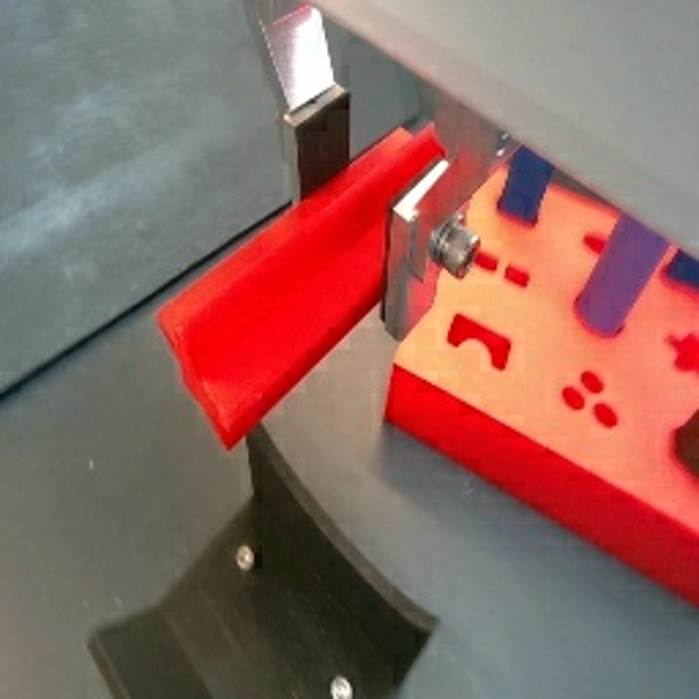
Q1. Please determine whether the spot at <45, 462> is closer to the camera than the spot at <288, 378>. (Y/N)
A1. N

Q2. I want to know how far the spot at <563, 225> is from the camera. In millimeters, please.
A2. 373 millimetres

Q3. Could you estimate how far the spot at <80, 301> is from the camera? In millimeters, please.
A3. 324 millimetres

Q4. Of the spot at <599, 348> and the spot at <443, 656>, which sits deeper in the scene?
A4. The spot at <599, 348>

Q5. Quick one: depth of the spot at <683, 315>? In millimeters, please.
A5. 325 millimetres

